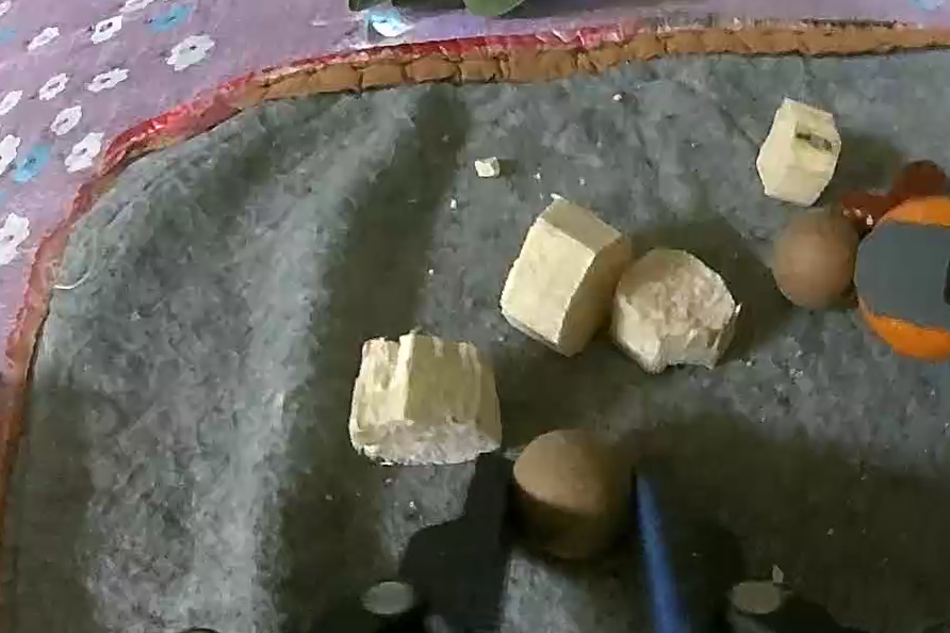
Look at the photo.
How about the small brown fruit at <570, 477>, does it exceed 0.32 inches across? Yes.
